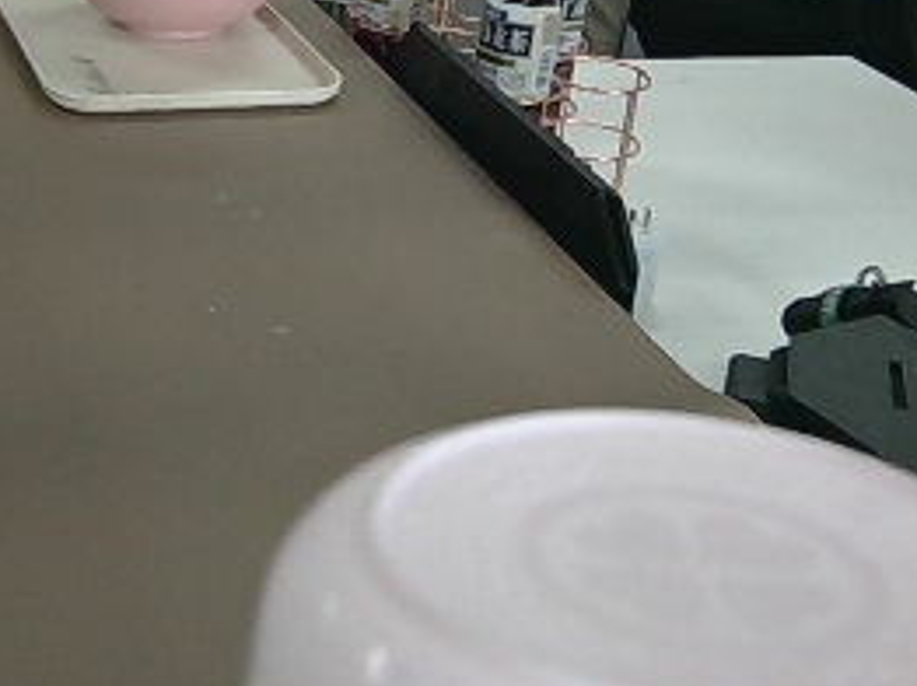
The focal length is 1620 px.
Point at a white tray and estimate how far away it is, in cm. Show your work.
Position in the image: (260, 64)
Edge pixels: (13, 29), (337, 89)
Span in pixels = sqrt((337 - 13)^2 + (89 - 29)^2) = 330 px
True span ≈ 26.2 cm
Depth = focal length * true span / span in pixels = 1620 * 26.2 / 330 = 128.6 cm
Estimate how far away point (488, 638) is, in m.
0.095
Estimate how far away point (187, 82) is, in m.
1.191
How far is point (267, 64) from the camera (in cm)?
124.3
